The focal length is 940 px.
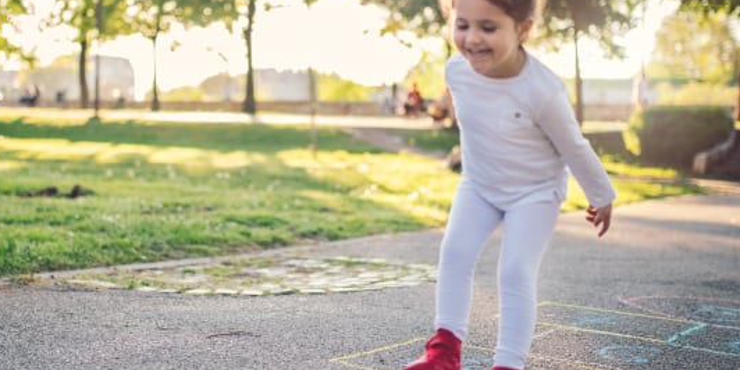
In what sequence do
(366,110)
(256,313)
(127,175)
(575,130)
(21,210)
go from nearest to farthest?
(575,130) → (256,313) → (21,210) → (127,175) → (366,110)

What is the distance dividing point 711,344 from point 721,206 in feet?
33.4

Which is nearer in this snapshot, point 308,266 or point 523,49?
point 523,49

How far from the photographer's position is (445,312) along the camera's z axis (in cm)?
392

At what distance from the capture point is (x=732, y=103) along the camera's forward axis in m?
56.3

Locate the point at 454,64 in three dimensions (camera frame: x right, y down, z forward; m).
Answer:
(0.34, -0.49, 3.91)

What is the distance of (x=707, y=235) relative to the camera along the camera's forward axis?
10828 mm

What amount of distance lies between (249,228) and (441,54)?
101ft

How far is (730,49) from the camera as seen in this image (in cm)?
7981

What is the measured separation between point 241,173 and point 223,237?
8.13 metres

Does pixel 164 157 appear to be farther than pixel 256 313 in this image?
Yes

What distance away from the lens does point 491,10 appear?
143 inches

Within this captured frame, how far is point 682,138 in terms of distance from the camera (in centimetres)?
2281

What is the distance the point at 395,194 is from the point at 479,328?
962 centimetres

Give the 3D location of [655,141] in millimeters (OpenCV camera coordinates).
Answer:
(6854, -1051, 23325)

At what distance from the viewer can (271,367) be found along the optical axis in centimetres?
426

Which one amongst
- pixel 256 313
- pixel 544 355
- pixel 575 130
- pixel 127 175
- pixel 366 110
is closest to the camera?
pixel 575 130

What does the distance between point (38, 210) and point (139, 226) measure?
1497 mm

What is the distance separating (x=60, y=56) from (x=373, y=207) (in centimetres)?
4145

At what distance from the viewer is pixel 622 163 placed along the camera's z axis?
24536 millimetres

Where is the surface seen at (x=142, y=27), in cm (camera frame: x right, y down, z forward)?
(-1155, -803, 4728)

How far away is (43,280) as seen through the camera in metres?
6.50

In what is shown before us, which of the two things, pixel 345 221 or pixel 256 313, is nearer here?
pixel 256 313
